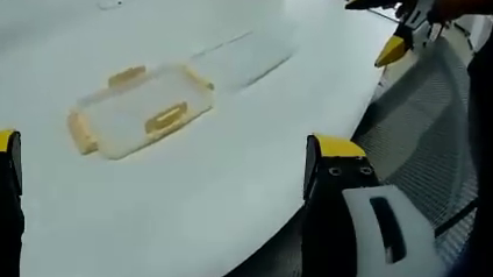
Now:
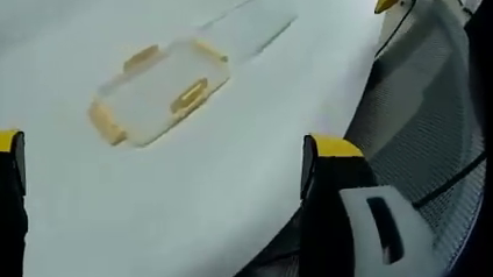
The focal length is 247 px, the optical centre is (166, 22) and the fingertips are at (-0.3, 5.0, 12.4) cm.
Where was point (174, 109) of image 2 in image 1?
[149, 130]
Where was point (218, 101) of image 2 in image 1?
[199, 126]
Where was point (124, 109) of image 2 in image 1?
[102, 122]
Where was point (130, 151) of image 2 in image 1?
[101, 163]
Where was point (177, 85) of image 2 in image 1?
[158, 107]
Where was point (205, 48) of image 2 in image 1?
[191, 74]
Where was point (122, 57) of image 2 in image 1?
[109, 73]
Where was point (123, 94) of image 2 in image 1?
[104, 108]
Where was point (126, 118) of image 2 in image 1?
[101, 131]
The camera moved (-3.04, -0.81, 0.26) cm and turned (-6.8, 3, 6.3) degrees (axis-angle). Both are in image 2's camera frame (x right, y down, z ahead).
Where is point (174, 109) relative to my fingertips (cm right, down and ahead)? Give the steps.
In image 1: (149, 130)
Lens distortion: small
With the camera's turn undone = (149, 130) rotated by (6.8, -3, -6.3) degrees = (147, 99)
Disparity in x = 147 - 174 = -27 px
Pixels from centre = 147 - 166 = -19 px
Depth = (focal length * move right - pixels from centre * move ahead) / disparity = (247 * (-3.04) - (-19) * 0.26) / (-27) = (-750.88 - (-4.94)) / (-27) = -745.94 / (-27) = 27.6 cm
Right of the camera ≈ 1.0 cm
Down from the camera ≈ 10.2 cm
Offset = (right, down, depth) - fingertips = (1.0, 10.2, 27.6) - (-0.3, 5.0, 12.4) = (1.3, 5.2, 15.2) cm
If I closed now, would that point be between the fingertips? no
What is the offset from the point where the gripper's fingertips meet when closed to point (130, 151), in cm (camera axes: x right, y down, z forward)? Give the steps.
In image 1: (101, 163)
Lens distortion: too large to triangulate
Depth by eye ≈ 24.6 cm
Right of the camera ≈ -3.9 cm
Down from the camera ≈ 14.4 cm
Offset = (right, down, depth) - fingertips = (-3.9, 14.4, 24.6) - (-0.3, 5.0, 12.4) = (-3.6, 9.4, 12.2) cm
If I closed now, would that point be between the fingertips? no
